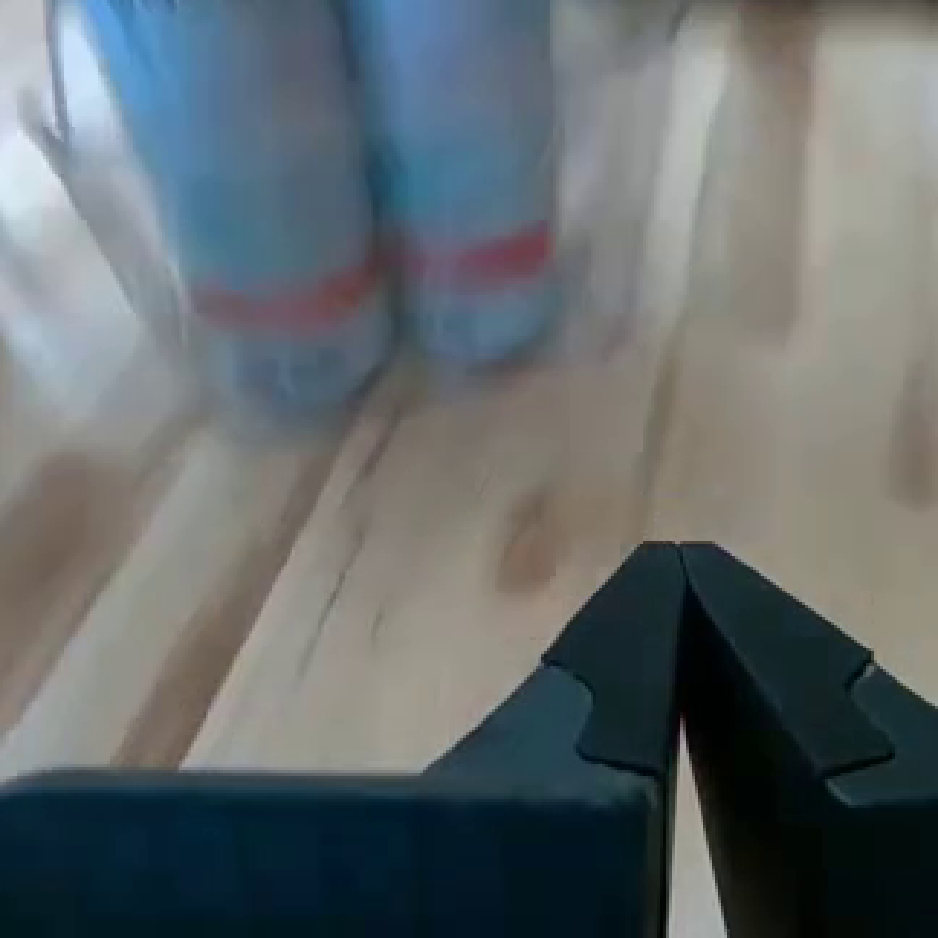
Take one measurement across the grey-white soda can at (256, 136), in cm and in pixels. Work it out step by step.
Real size ≈ 5.3 cm
Edge pixels: (144, 159), (354, 117)
Size in the image = √((354 − 144)² + (159 − 117)²) = 214 px
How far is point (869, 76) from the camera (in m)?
0.459
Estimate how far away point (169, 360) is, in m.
0.312
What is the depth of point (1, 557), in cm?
25.6
